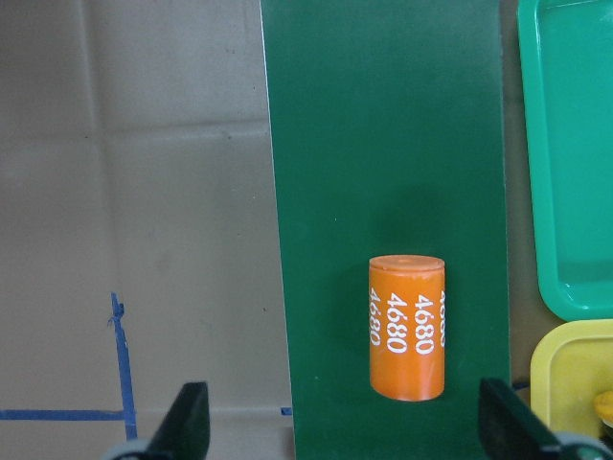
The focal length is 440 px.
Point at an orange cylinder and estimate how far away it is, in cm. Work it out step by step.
Position in the image: (407, 283)
Opposite edges: (370, 328), (444, 328)
Span in the image = 444 - 370 = 74 px
Real span: about 4.5 cm
Depth = focal length * real span / span in the image = 440 * 4.5 / 74 = 26.8 cm
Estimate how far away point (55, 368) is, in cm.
39.6
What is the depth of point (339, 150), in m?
0.287
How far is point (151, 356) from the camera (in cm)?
38.8
